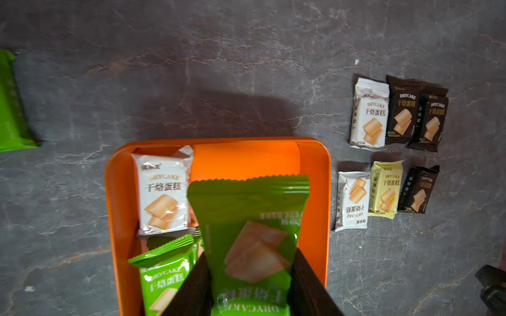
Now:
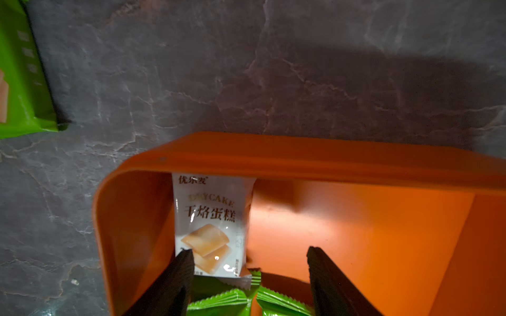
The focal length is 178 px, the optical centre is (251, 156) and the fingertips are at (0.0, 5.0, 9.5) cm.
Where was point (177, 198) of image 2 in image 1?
[140, 180]
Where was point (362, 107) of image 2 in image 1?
[243, 120]
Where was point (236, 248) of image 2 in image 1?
[183, 207]
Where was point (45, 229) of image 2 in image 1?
[1, 241]
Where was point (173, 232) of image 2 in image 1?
[136, 209]
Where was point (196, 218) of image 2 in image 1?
[155, 192]
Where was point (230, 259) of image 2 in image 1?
[179, 216]
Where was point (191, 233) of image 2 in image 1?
[151, 203]
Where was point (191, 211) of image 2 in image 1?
[151, 188]
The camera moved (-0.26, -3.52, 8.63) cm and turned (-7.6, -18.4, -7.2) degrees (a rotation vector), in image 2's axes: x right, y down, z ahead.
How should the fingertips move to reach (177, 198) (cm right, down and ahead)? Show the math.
In image 1: (140, 180)
Lens distortion: small
Without the rotation = (140, 180) rotated by (7.6, 18.4, 7.2) degrees = (208, 146)
Disparity in y = 146 − 198 = -52 px
Pixels from centre = 146 − 156 = -10 px
Depth = (focal length × move down − pixels from centre × move ahead) / disparity = (178 × (-3.52) − (-10) × 8.63) / (-52) = (-626.56 − (-86.3)) / (-52) = -540.26 / (-52) = 10.4 cm
Right of the camera ≈ -4.3 cm
Down from the camera ≈ 2.3 cm
From the fingertips = (right, down, depth) − fingertips = (-4.3, 2.3, 10.4) − (0.0, 5.0, 9.5) = (-4.3, -2.7, 0.9) cm
Would closing now pinch that exact spot? no
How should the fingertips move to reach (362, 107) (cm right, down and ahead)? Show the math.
In image 1: (243, 120)
Lens distortion: small
Without the rotation = (243, 120) rotated by (7.6, 18.4, 7.2) degrees = (309, 95)
Disparity in x = 309 − 362 = -53 px
Pixels from centre = 309 − 251 = 58 px
Depth = (focal length × move right − pixels from centre × move ahead) / disparity = (178 × (-0.26) − 58 × 8.63) / (-53) = (-46.28 − 500.54) / (-53) = -546.82 / (-53) = 10.3 cm
Right of the camera ≈ 6.5 cm
Down from the camera ≈ -2.7 cm
From the fingertips = (right, down, depth) − fingertips = (6.5, -2.7, 10.3) − (0.0, 5.0, 9.5) = (6.5, -7.7, 0.8) cm
Would closing now pinch that exact spot? no
